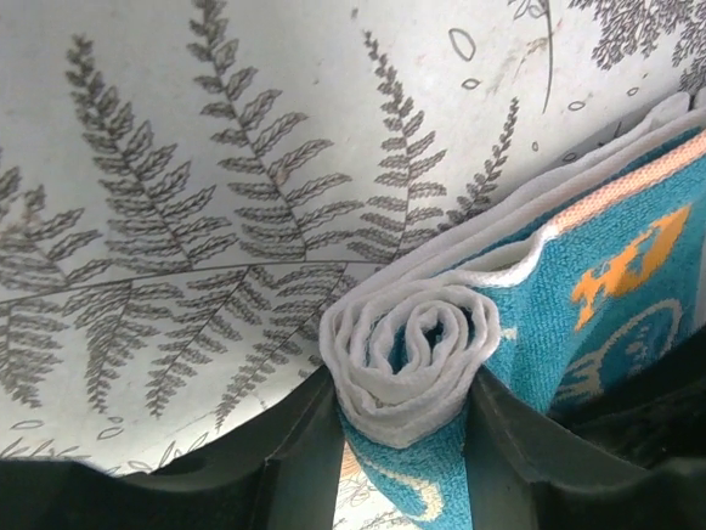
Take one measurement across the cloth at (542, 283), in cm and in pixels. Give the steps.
Actual size ≈ 13.6 cm
Edges: (366, 472), (684, 132)
Size in the image = sqrt((684 - 366)^2 + (472 - 132)^2) = 466 px
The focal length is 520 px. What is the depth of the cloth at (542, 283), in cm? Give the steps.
Distance = focal length * actual size / size in the image = 520 * 13.6 / 466 = 15.2 cm
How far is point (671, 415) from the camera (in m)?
0.199
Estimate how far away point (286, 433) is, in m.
0.088
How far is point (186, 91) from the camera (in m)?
0.085
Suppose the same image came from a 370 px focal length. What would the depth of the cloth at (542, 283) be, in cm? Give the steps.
Distance = focal length * actual size / size in the image = 370 * 13.6 / 466 = 10.8 cm
